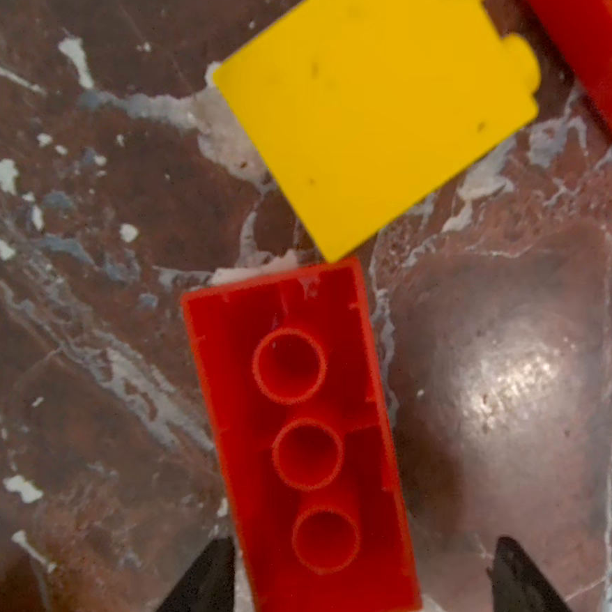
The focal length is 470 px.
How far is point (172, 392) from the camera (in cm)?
10.7
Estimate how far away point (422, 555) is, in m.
0.11
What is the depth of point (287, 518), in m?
0.10
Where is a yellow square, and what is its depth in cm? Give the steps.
Position in the image: (380, 88)
Edges: (268, 166), (483, 10)
Span in pixels = √((483 − 268)² + (166 − 10)²) = 266 px
True span ≈ 3.8 cm
Depth = focal length × true span ÷ span in pixels = 470 × 3.8 ÷ 266 = 6.7 cm
